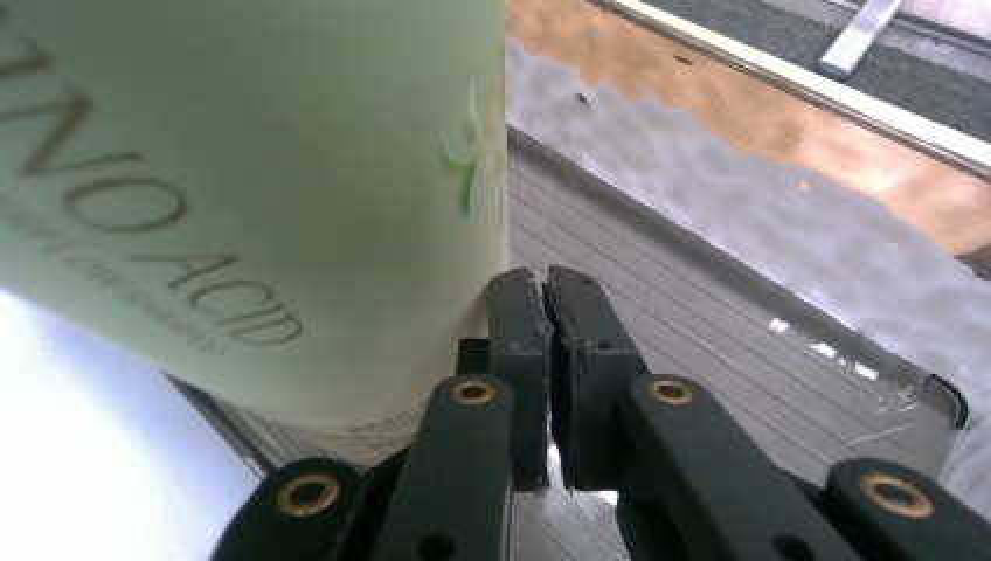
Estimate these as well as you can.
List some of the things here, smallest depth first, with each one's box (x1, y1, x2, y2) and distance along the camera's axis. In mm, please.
gray plastic tray: [185, 131, 965, 559], 169 mm
silver metal bar: [816, 0, 902, 82], 1137 mm

